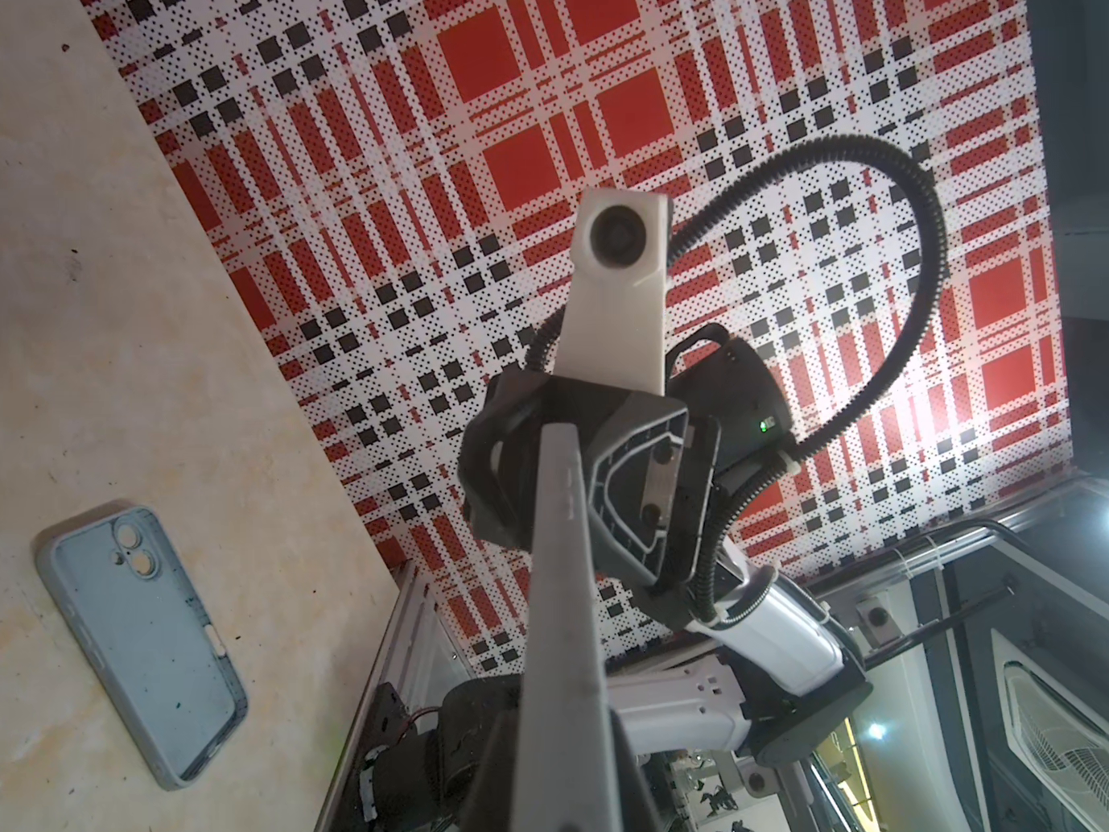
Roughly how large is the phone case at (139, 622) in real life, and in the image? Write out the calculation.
True size ≈ 15.1 cm
Edges: (86, 524), (212, 755)
Size in pixels = √((212 - 86)² + (755 - 524)²) = 263 px
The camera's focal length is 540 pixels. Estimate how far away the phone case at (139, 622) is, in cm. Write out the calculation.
Distance = focal length × true size / size in pixels = 540 × 15.1 / 263 = 31.0 cm
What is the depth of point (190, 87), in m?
0.58
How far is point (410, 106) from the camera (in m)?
0.60
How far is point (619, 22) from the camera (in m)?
0.59
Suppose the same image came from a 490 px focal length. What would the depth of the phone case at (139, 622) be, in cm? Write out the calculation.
Distance = focal length × true size / size in pixels = 490 × 15.1 / 263 = 28.1 cm
